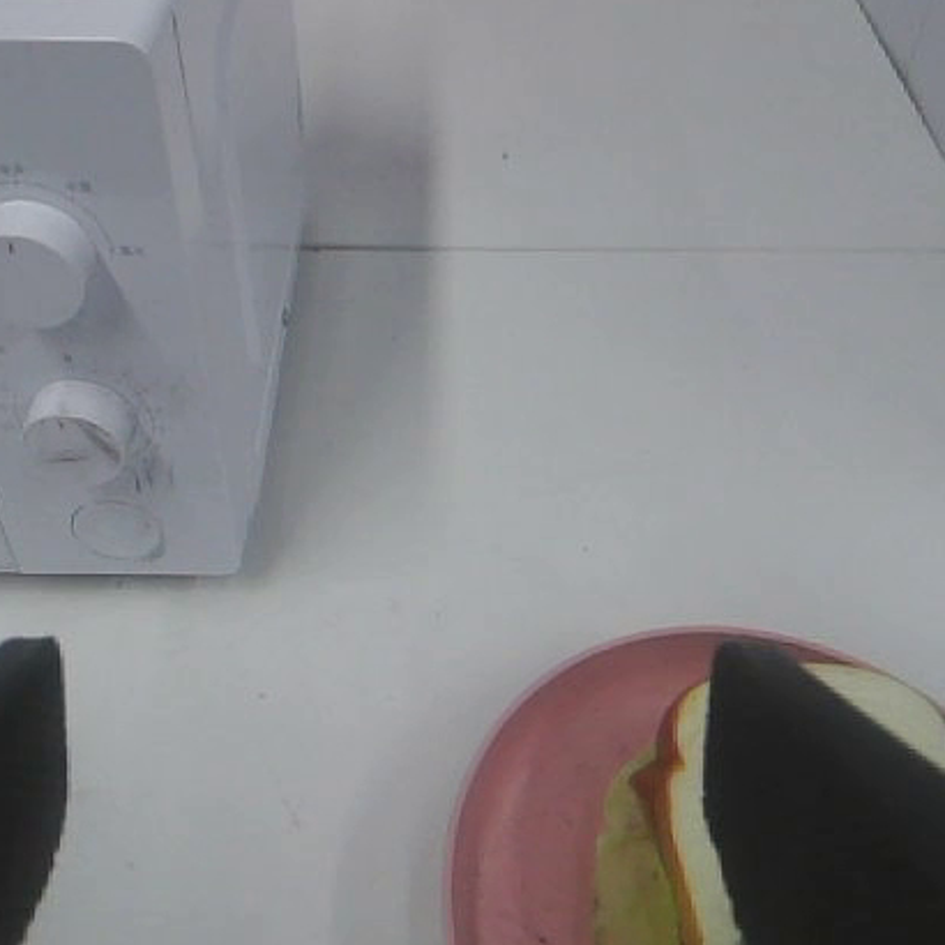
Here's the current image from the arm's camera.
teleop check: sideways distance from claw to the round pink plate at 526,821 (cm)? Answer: 5.2 cm right.
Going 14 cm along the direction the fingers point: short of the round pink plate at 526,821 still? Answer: Yes.
